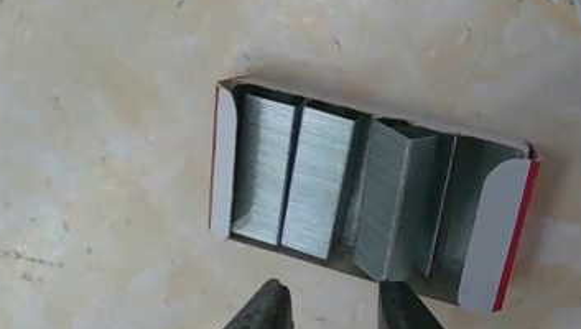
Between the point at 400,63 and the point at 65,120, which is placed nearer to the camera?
the point at 400,63

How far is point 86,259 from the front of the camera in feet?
0.695

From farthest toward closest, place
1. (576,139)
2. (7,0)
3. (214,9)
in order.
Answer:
(7,0), (214,9), (576,139)

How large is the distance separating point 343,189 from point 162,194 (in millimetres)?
56

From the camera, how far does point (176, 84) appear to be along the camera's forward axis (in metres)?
0.178

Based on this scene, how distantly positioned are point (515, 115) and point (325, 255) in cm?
5.5

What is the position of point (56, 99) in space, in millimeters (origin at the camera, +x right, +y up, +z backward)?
(-61, 17, -194)

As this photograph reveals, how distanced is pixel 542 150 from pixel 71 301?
0.147 m

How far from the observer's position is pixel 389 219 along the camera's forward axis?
0.500ft

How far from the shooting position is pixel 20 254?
0.221 m

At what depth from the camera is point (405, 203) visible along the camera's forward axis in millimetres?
150

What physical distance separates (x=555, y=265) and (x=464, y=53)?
0.173 ft

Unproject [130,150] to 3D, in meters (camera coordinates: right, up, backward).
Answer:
(-0.041, 0.003, -0.191)

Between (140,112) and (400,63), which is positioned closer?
(400,63)

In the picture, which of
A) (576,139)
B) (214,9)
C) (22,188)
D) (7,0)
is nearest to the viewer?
(576,139)

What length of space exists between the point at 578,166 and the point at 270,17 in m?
0.075

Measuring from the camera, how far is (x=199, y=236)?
0.193m

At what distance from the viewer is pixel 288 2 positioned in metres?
0.159

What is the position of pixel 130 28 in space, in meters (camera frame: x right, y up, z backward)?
(-0.038, 0.033, -0.178)

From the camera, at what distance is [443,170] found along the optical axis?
0.494 ft

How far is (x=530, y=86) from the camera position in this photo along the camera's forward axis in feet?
0.475

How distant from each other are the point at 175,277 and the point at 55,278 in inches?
1.69

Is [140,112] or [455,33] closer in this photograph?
[455,33]
